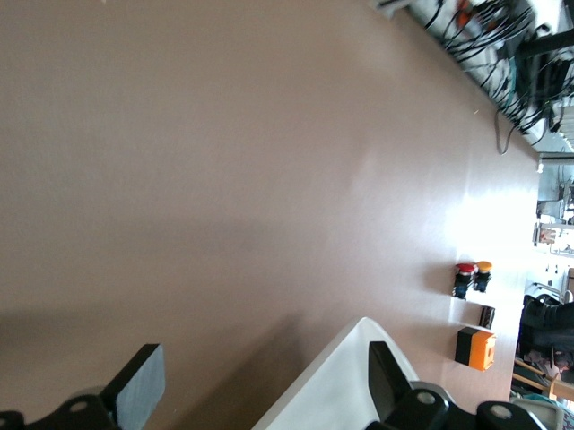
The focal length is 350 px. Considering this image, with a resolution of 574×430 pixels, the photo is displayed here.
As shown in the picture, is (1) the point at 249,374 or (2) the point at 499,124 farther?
(2) the point at 499,124

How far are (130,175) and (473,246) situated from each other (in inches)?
32.66

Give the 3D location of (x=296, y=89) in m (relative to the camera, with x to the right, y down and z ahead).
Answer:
(0.007, -0.142, 0.379)

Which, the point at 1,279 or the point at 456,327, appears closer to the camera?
the point at 1,279

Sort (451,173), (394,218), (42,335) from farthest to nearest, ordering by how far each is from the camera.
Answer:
(451,173), (394,218), (42,335)

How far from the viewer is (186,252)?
30.6cm

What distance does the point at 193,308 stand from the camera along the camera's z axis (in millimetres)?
316

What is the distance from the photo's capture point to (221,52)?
1.014 feet

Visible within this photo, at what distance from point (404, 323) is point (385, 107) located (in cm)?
37.9

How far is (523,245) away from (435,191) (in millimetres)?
846

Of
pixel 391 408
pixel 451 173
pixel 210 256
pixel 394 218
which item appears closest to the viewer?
pixel 391 408

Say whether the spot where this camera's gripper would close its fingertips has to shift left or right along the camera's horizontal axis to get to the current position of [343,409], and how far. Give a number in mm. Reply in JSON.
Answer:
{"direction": "right", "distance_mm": 70}

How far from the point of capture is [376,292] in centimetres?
54.3

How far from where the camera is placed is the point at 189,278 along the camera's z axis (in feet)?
1.017

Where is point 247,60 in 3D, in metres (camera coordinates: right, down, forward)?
(-0.040, -0.151, 0.330)

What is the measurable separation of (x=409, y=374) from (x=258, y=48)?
1.562ft

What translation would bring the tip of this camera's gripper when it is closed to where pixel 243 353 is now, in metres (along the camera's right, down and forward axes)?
(-0.038, 0.079, 0.199)

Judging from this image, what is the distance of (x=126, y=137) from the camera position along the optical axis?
261 millimetres

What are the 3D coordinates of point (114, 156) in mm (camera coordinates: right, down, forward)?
(-130, -46, 256)

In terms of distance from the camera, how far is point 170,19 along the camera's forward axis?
0.900 feet

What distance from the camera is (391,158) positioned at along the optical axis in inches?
21.03

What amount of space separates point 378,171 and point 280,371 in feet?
1.005

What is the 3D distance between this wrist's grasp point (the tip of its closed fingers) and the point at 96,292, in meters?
0.163

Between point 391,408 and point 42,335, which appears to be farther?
point 42,335

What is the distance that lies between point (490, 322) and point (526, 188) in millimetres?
552

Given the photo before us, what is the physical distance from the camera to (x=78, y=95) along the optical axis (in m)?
0.236

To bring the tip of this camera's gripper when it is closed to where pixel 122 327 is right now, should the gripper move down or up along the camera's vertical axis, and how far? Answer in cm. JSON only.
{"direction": "down", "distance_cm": 2.4}
